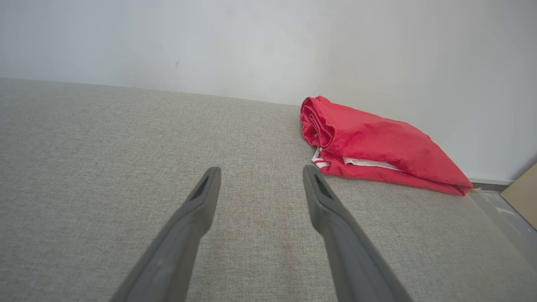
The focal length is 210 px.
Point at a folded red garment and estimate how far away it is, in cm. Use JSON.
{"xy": [377, 143], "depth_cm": 24.6}
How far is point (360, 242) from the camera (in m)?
0.07
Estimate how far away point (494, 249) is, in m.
0.20
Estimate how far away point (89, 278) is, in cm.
12.7
